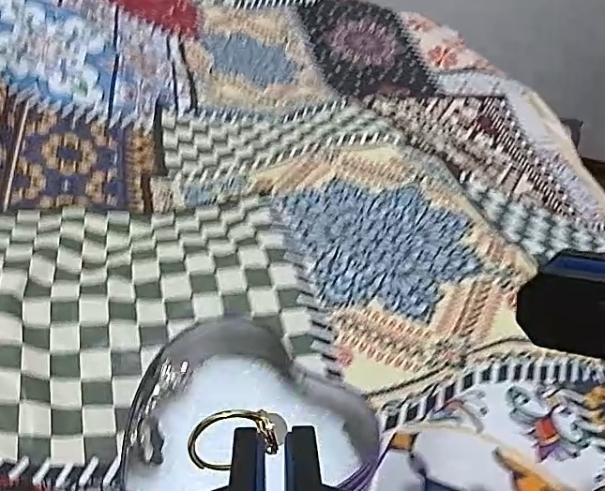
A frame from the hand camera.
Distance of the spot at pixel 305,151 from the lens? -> The camera is 17.7 inches from the spot at pixel 305,151.
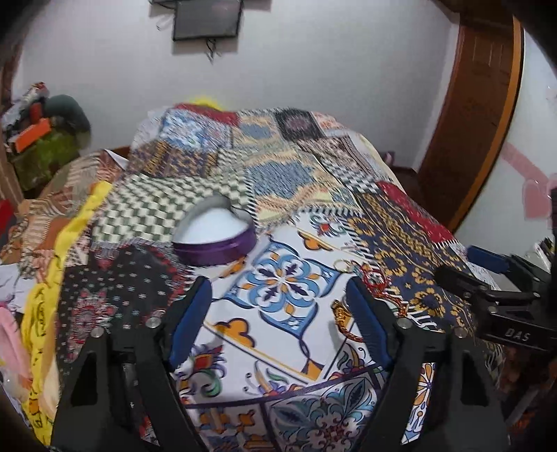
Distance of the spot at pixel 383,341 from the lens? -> The camera is 2.6 inches from the spot at pixel 383,341.
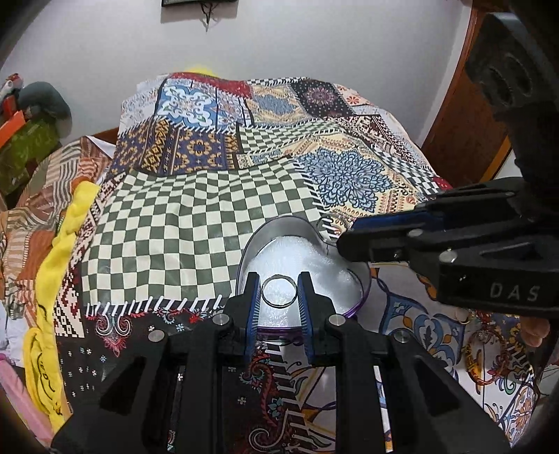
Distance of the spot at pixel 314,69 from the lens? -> The camera is 43.1 inches from the spot at pixel 314,69.
